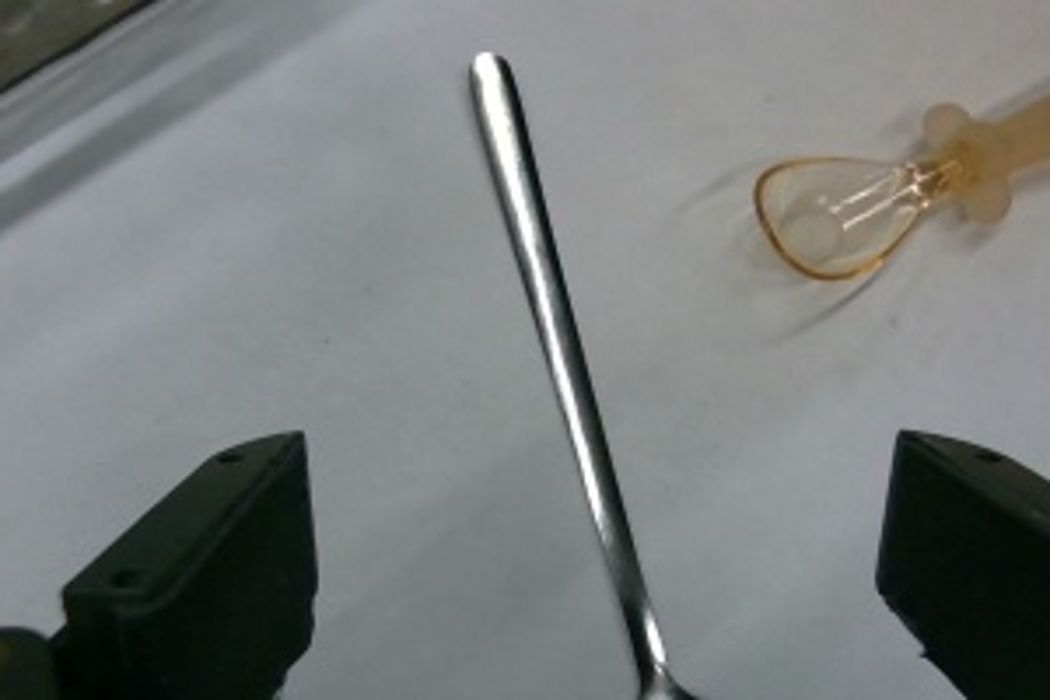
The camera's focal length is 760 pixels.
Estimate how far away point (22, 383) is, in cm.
14.8
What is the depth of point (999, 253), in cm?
16.3
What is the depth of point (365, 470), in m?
0.148
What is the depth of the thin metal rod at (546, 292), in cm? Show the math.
Physical size ≈ 13.6 cm
Opposite edges: (484, 54), (648, 680)
Apparent size = √((648 − 484)² + (680 − 54)²) = 647 px
Depth = focal length × physical size / apparent size = 760 × 13.6 / 647 = 16.0 cm
